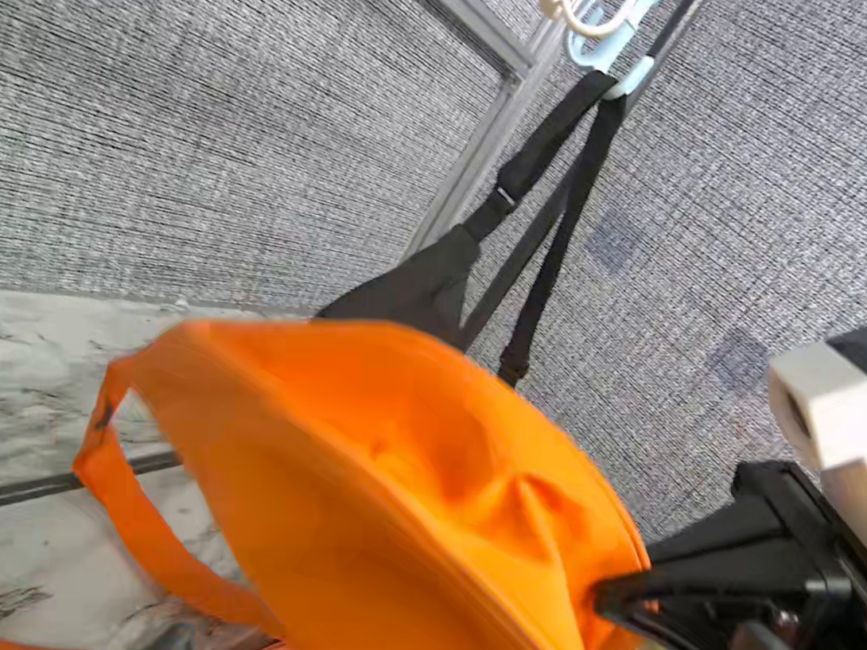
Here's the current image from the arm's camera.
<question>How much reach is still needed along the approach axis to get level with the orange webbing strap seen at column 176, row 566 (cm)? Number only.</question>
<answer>22.2</answer>
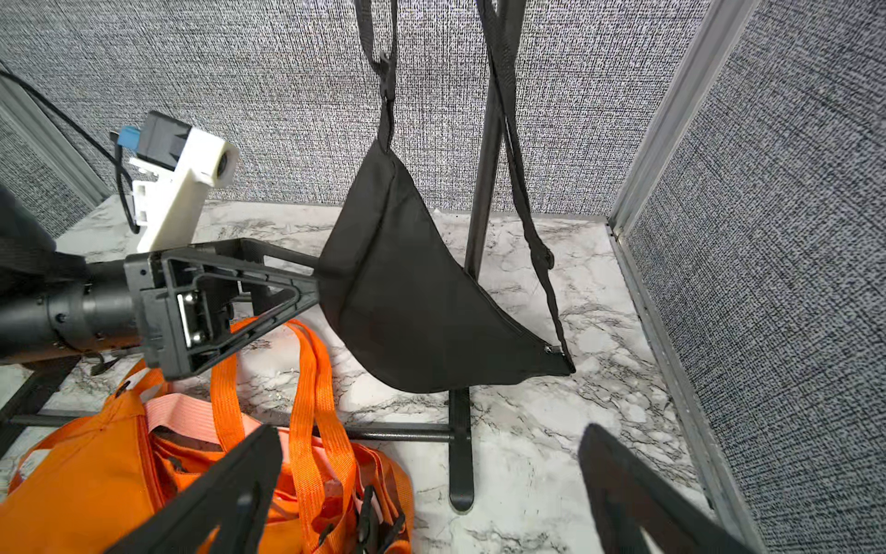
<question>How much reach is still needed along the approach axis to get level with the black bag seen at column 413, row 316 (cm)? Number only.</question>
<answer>16.1</answer>
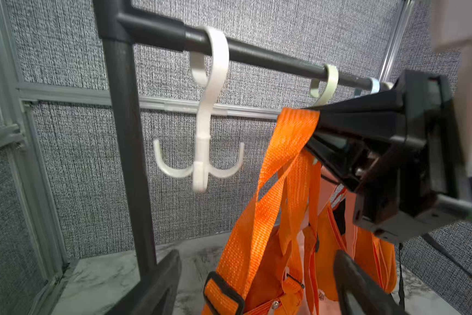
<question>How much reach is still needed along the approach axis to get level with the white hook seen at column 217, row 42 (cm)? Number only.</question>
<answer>7.8</answer>
